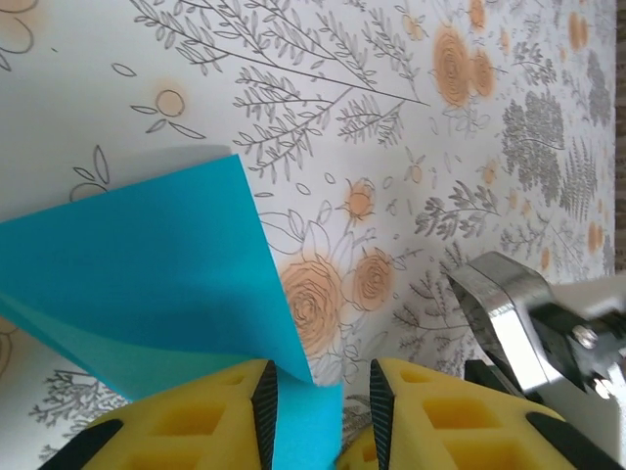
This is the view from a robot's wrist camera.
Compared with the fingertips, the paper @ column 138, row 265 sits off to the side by 5.1 centimetres left.
